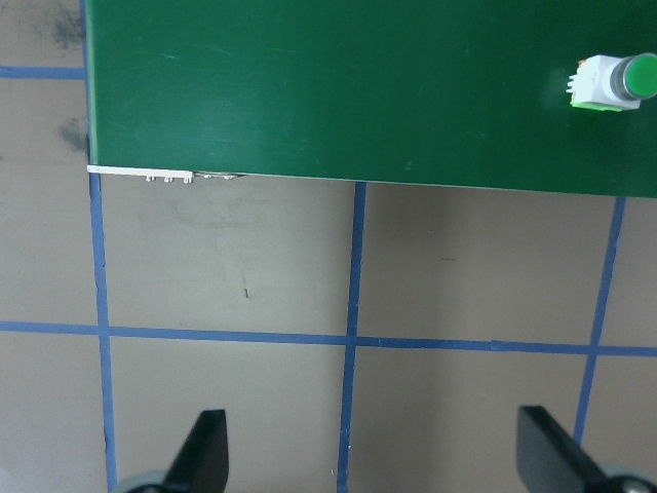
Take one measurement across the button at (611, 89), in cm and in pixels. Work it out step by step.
Physical size ≈ 3.6 cm
Edges: (610, 56), (612, 110)
Apparent size = √((612 - 610)² + (110 - 56)²) = 54 px
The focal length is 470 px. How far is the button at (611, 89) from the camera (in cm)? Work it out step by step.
Distance = focal length × physical size / apparent size = 470 × 3.6 / 54 = 31.3 cm
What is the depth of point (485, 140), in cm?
35.5
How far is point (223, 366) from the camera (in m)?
0.468
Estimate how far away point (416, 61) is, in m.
0.344
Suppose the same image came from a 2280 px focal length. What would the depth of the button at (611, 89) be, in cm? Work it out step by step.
Distance = focal length × physical size / apparent size = 2280 × 3.6 / 54 = 152.0 cm
